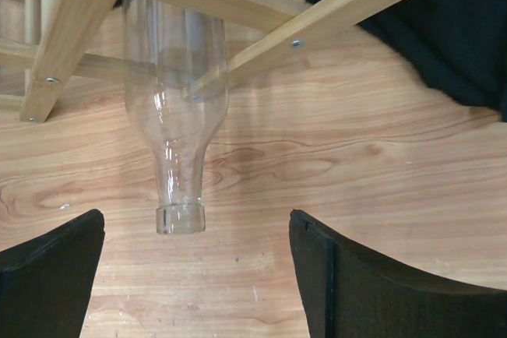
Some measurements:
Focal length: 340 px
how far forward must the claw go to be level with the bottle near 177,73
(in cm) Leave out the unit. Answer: 8.1
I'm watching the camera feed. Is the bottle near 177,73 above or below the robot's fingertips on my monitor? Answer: above
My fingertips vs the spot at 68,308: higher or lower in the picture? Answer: higher
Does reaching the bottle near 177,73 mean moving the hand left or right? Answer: left
